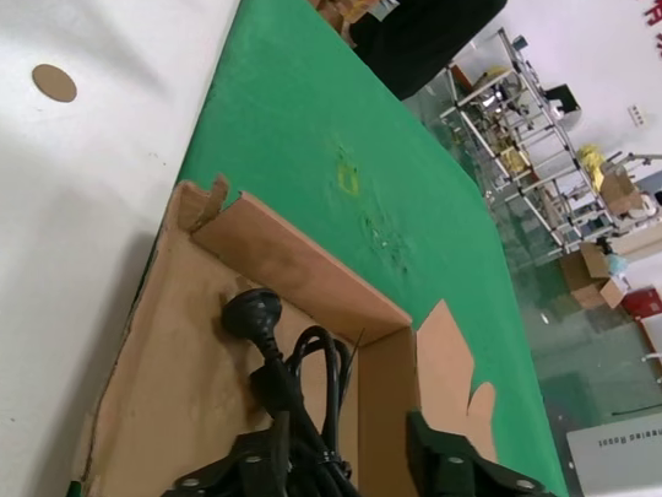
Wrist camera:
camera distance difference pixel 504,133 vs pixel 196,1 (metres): 4.14
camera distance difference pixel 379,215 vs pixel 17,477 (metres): 0.34
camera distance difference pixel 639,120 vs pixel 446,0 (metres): 3.07
